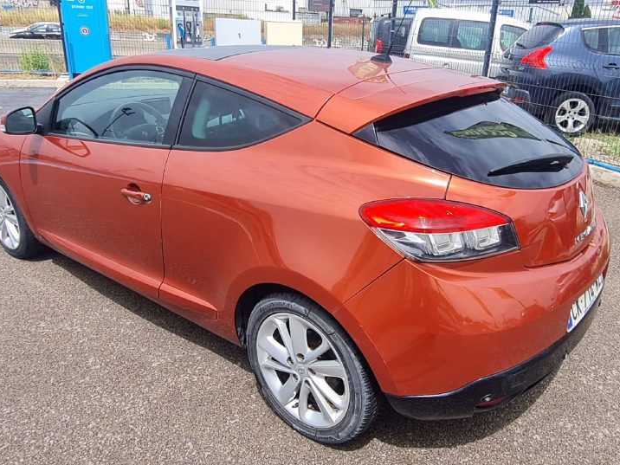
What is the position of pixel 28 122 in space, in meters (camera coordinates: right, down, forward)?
(-1.73, -0.67, 3.24)

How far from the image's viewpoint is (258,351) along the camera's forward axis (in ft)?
7.83

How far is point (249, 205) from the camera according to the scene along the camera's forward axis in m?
2.17

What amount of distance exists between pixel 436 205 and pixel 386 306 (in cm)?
39

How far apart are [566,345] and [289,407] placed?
1.18 metres

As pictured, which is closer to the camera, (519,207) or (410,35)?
(519,207)

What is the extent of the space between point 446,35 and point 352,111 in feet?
27.1

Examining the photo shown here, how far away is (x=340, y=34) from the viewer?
1282 centimetres

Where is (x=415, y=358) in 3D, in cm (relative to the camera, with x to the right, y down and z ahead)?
(37, 44, 186)

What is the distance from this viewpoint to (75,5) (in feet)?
40.7

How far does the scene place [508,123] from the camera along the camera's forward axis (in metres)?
2.39

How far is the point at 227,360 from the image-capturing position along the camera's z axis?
2.83m

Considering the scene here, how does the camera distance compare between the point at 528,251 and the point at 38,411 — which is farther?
the point at 38,411

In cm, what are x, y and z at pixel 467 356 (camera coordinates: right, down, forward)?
(54, 43, 183)

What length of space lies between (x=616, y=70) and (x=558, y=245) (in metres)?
6.17

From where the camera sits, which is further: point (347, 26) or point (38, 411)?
point (347, 26)

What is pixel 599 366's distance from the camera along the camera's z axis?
2.83m

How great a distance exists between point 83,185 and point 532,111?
602 centimetres

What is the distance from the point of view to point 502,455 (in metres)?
2.24

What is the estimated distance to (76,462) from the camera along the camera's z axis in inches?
85.2

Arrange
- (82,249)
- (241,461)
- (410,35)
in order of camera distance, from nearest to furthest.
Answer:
(241,461) < (82,249) < (410,35)

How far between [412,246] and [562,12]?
24.4ft

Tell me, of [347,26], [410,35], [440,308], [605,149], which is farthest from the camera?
[347,26]
